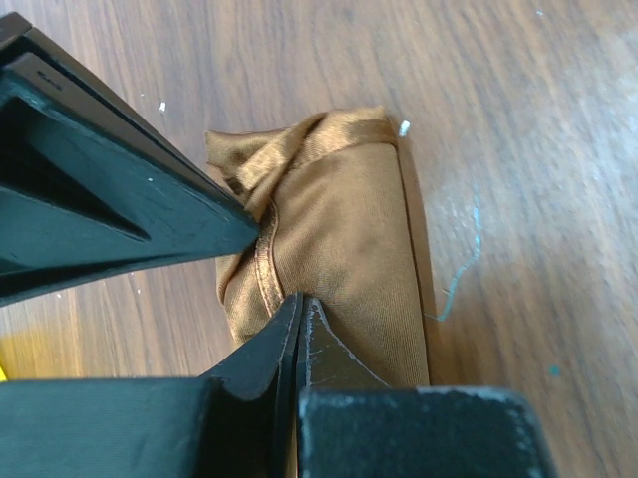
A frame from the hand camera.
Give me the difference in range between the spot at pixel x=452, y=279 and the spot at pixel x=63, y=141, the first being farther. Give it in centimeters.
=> 4.0 cm.
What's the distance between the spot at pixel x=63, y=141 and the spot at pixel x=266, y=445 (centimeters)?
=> 8.3 cm.
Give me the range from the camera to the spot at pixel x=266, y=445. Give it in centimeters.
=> 5.3 cm.
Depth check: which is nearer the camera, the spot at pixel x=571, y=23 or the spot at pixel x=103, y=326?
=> The spot at pixel x=571, y=23.
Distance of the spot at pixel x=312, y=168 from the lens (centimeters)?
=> 14.8 cm.
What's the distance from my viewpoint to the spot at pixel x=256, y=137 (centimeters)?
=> 15.6 cm.
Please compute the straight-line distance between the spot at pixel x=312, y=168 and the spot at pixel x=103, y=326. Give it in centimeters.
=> 18.6 cm.
